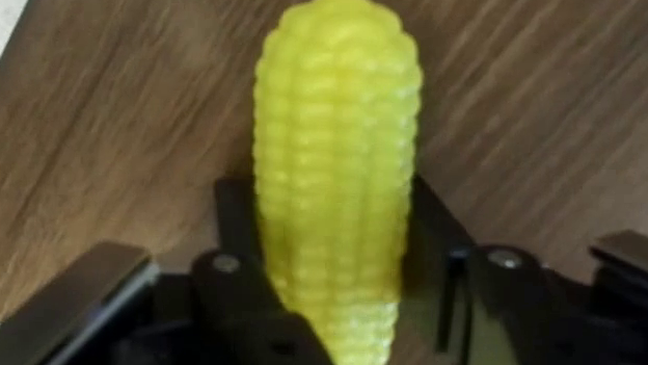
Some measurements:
### Give a pixel on the cob, and its distance along the optical axis in inches.
(335, 125), 5.9 inches

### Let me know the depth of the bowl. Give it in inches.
No bowl in view, so I can't say.

